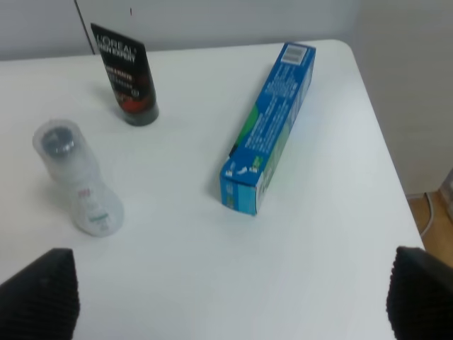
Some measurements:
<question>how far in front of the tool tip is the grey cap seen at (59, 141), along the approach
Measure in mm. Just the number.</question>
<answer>229</answer>
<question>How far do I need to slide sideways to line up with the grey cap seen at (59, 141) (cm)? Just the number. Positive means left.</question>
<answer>+13.6</answer>
